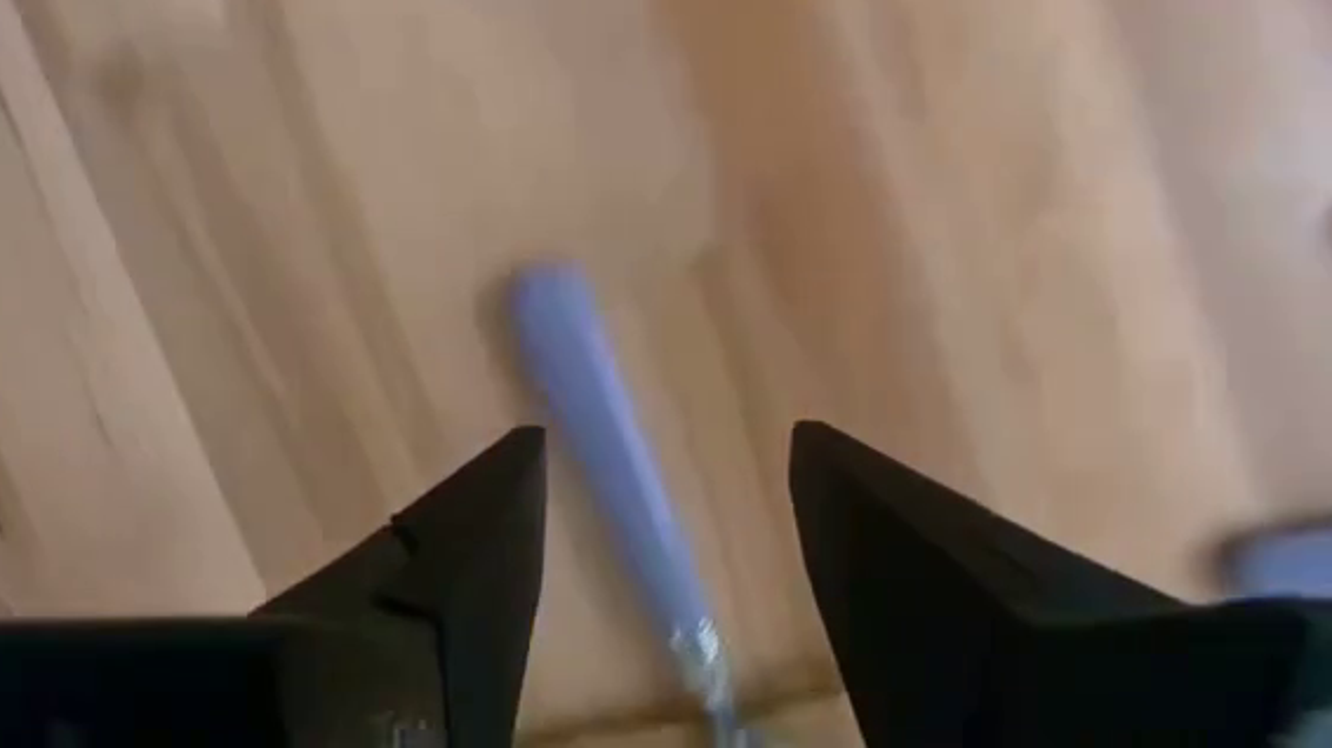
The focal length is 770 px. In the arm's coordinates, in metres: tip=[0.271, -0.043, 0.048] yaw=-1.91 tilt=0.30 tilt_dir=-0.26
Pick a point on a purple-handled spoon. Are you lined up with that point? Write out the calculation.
Purple-handled spoon: pixel (598, 455)
Going straight down, the gripper lands at: (654, 389)
Offset right in the image ≈ -0.013 m
Offset up in the image ≈ -0.014 m
Image right, in the arm's axes = (cos(yaw), sin(yaw)) = (cos(-1.91), sin(-1.91)) = (-0.333, -0.943)
Image up, in the arm's axes = (-sin(yaw), cos(yaw)) = (0.943, -0.333)
Move = offset right * image right + offset up * image up = -0.013 * (-0.333, -0.943) + (-0.014) * (0.943, -0.333) = (-0.009, 0.017) m
New position = tip + move = (0.271, -0.043) + (-0.009, 0.017) = (0.262, -0.026) m
Length of the move = sqrt((-0.009)^2 + 0.017^2) = 0.019 m
Lined up (within 0.02 m)? 0.019 < 0.02, so yes
